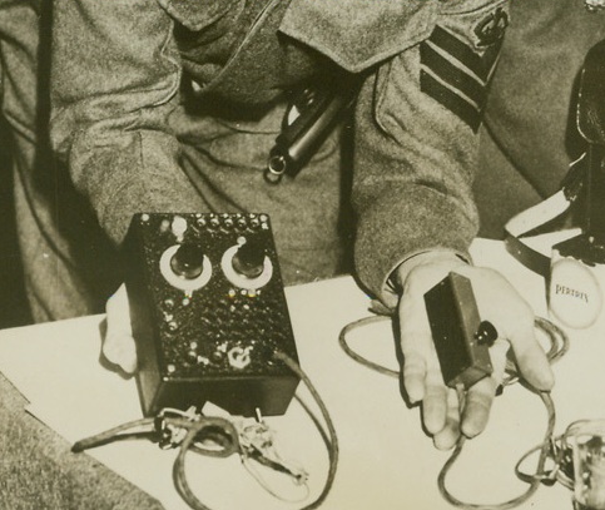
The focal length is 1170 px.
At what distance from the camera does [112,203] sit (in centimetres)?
124

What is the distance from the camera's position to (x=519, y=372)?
3.57ft

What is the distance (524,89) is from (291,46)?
46 centimetres

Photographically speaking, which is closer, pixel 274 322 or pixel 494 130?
pixel 274 322

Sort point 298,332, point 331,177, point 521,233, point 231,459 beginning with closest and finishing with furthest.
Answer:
point 231,459 < point 298,332 < point 521,233 < point 331,177

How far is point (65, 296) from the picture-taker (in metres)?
1.93

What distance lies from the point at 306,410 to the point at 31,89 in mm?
927

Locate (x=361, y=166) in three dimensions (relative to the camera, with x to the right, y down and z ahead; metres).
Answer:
(0.07, -0.11, 1.41)

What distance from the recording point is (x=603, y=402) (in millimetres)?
1061

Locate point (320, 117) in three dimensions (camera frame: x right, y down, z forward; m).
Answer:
(0.02, -0.19, 1.58)

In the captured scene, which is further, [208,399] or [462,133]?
[462,133]

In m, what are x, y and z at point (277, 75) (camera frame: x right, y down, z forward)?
(-0.03, -0.23, 1.50)

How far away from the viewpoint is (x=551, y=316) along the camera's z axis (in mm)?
1212

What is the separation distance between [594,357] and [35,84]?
39.0 inches

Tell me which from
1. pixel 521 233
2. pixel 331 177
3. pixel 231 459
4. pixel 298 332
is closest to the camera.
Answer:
pixel 231 459

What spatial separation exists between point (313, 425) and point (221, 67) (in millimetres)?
621

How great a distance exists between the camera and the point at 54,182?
1842mm

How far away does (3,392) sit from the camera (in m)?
1.06

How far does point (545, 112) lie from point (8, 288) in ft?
5.70

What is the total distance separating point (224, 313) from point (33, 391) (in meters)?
0.20

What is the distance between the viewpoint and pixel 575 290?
46.5 inches

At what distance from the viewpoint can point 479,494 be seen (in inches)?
36.5

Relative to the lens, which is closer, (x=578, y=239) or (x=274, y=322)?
(x=274, y=322)
